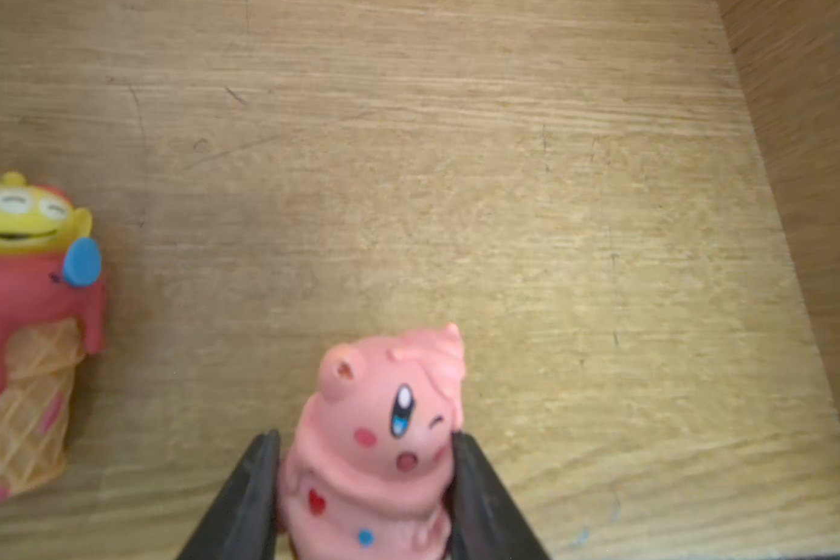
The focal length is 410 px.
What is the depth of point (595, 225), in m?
0.14
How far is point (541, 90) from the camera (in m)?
0.15
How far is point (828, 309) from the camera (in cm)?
13.6
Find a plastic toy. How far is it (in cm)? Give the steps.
Location: (368, 468)
Endpoints: (287, 453), (453, 461)
Apparent span = √((453 - 287)² + (461 - 453)²) = 166 px
Real span ≈ 3.3 cm
Distance from the camera = focal length × real span / apparent span = 410 × 3.3 / 166 = 8.2 cm
